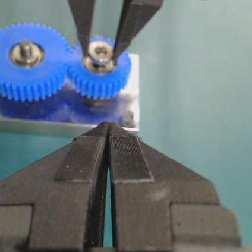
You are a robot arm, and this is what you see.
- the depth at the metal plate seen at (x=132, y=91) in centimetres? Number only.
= 35.5
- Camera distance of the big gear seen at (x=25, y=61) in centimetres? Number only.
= 30.5
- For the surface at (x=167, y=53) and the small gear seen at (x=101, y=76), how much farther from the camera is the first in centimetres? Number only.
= 9.9
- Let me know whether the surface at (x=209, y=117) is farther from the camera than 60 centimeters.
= no
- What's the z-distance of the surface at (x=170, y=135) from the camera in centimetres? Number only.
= 35.4
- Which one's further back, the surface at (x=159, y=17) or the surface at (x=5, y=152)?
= surface at (x=159, y=17)
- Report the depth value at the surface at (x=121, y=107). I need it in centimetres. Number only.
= 34.6
